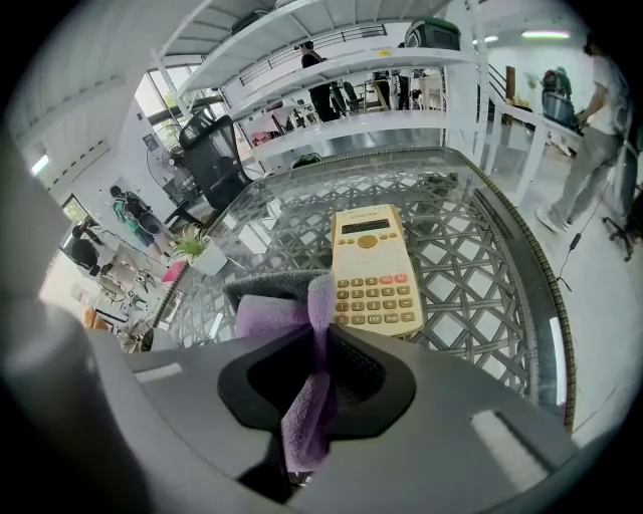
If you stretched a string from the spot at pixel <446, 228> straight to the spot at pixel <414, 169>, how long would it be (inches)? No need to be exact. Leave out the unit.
7
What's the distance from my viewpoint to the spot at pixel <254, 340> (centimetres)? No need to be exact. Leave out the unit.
7
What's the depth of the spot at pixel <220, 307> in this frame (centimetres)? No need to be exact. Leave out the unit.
20
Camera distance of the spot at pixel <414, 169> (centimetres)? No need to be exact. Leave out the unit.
27
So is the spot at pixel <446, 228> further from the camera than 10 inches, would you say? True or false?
False.
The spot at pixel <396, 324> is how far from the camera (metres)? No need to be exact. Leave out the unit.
0.10
